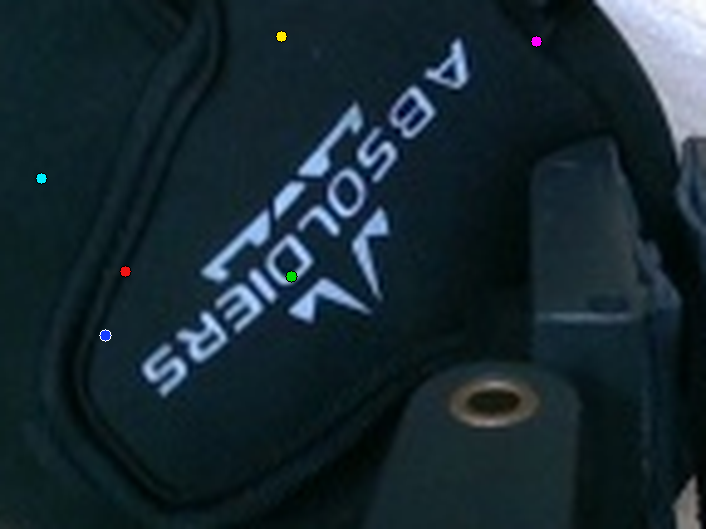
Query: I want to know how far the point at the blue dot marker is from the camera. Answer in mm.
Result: It's 138 millimetres away.
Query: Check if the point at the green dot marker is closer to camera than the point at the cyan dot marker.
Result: yep
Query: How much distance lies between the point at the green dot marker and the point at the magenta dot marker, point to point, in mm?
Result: About 39 millimetres apart.
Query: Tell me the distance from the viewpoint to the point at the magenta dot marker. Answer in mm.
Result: Close to 119 millimetres.
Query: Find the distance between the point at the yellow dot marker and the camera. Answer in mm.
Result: It's about 135 millimetres away.
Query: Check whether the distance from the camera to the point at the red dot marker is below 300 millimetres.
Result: yep
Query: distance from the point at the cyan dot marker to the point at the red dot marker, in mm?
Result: 23 millimetres
